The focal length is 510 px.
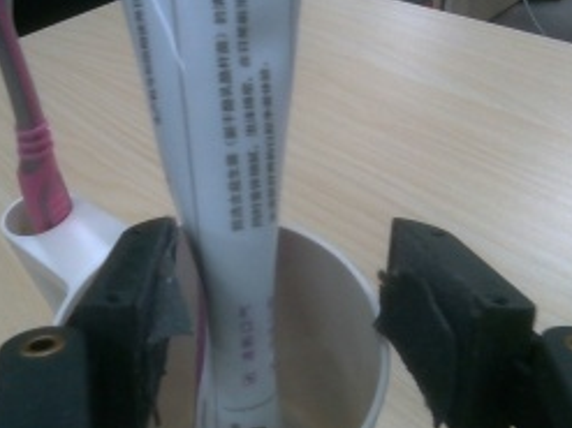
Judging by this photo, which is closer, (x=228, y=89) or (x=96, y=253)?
(x=228, y=89)

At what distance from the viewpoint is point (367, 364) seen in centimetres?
12.0

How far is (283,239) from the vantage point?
13.4 cm

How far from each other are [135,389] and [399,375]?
15.9cm

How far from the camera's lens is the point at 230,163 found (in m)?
0.10

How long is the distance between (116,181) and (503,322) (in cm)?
27.2

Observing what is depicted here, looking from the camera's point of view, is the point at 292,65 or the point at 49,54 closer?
the point at 292,65

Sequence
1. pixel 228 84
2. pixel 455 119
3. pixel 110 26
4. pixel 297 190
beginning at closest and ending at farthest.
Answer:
pixel 228 84 < pixel 297 190 < pixel 455 119 < pixel 110 26

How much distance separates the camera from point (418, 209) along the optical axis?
27.5cm

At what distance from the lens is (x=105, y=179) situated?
307 mm

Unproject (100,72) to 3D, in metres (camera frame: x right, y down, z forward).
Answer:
(-0.155, -0.118, 0.409)

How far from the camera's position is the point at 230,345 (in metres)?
0.11

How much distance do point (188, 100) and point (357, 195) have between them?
0.20m

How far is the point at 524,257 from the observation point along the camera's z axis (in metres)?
0.25

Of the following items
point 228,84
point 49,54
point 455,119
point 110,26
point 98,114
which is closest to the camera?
point 228,84

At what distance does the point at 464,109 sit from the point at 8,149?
0.31 m

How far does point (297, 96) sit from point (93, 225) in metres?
0.26

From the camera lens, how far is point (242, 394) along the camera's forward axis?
4.34 inches

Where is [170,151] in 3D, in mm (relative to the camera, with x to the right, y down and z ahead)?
(-23, -12, 97)

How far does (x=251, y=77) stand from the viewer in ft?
0.30

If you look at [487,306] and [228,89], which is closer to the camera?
[487,306]

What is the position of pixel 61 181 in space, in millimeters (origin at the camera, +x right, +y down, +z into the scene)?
(-60, -9, 130)
